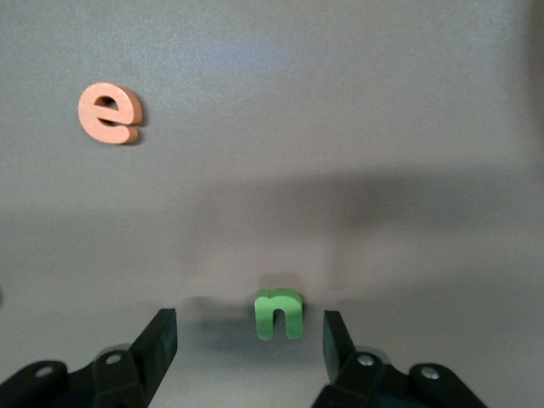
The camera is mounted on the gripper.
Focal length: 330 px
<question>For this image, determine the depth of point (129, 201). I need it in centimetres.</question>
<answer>Roughly 15.9 centimetres</answer>
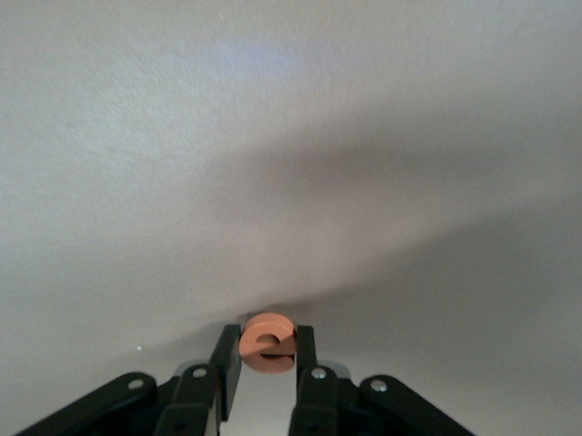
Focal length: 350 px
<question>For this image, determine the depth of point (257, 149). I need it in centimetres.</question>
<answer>Roughly 15.2 centimetres</answer>
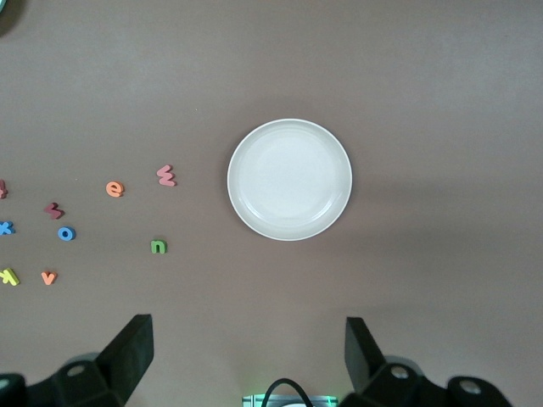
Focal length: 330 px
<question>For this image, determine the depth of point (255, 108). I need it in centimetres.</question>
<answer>Roughly 51.7 centimetres</answer>
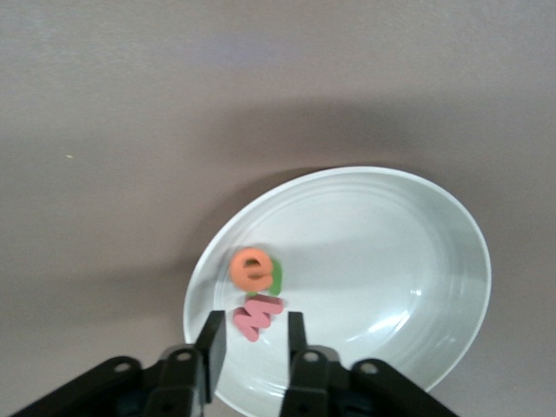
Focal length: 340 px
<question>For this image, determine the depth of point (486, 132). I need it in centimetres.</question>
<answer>Roughly 20.9 centimetres</answer>
